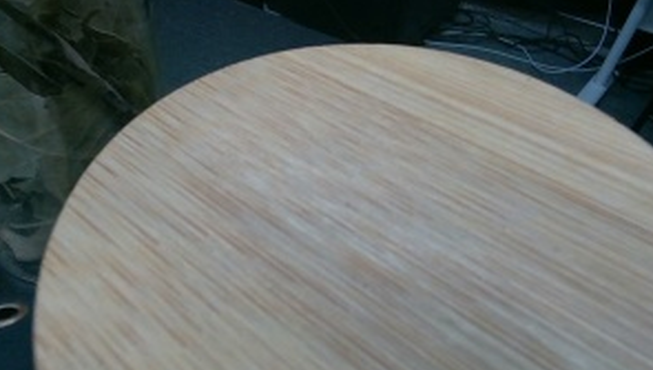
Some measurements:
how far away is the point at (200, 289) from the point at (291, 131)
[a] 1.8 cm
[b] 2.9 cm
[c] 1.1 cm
[b]
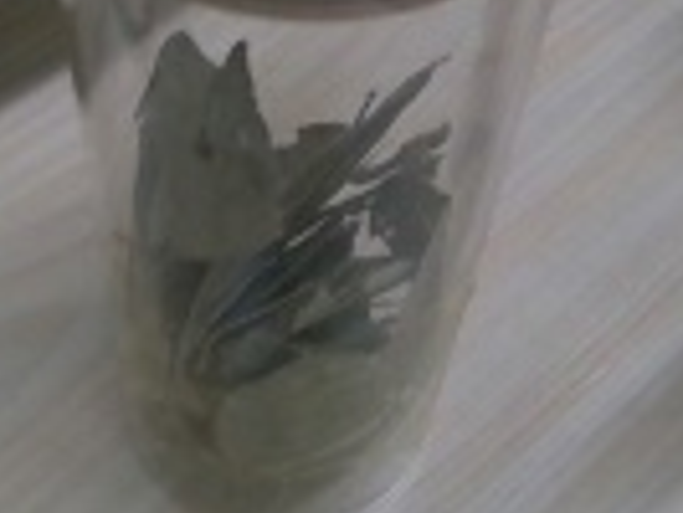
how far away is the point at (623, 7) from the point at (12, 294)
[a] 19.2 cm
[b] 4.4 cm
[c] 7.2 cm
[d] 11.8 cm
[a]
